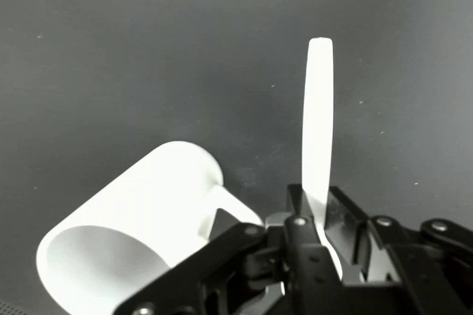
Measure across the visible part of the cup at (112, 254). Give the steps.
Physical size ≈ 14.7 cm
Edges: (52, 297), (222, 176)
Size in pixels = √((222 - 52)² + (297 - 176)²) = 209 px
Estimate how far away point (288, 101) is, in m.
0.261
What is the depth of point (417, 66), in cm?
23.8
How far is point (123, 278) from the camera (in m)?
0.225
